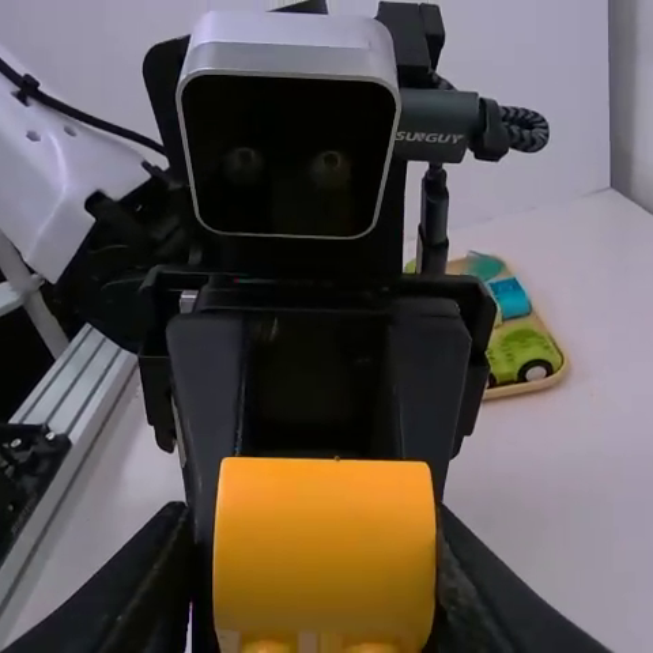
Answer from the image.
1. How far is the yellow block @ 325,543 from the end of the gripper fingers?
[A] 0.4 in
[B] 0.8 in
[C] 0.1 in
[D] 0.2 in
[B] 0.8 in
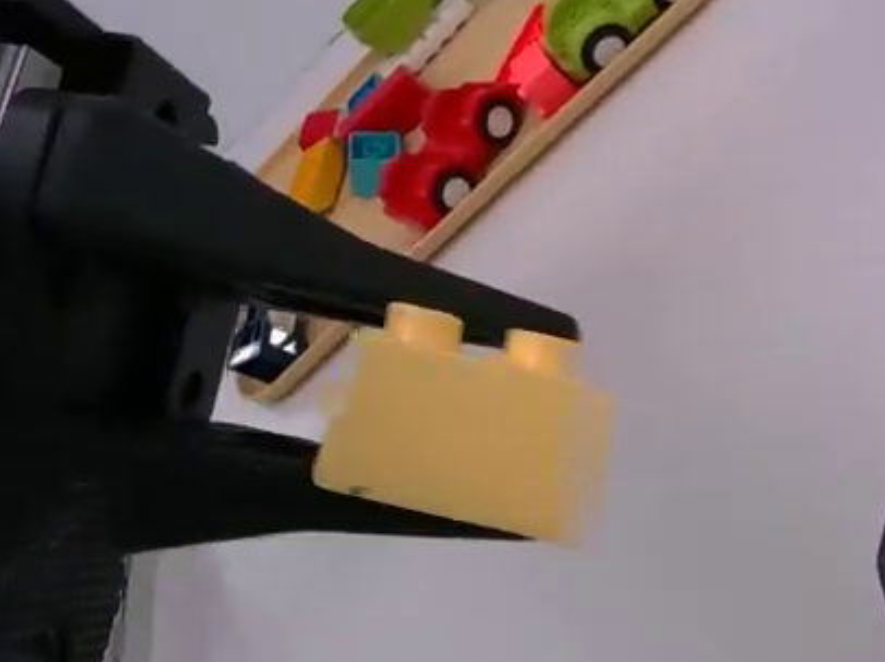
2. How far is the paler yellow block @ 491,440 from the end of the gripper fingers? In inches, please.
0.6 in.
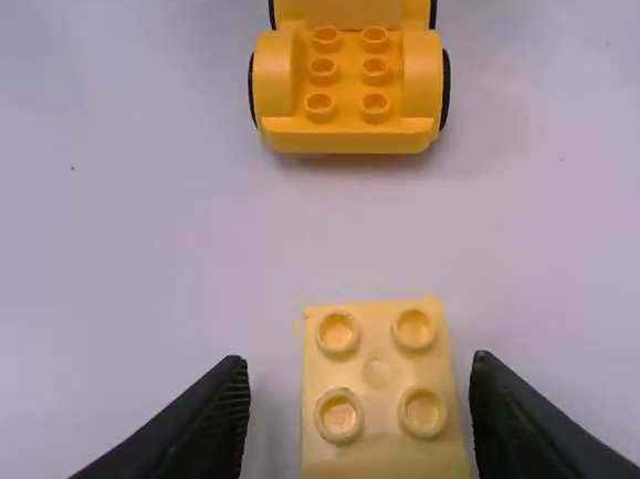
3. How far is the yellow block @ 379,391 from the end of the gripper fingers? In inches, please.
0.4 in.
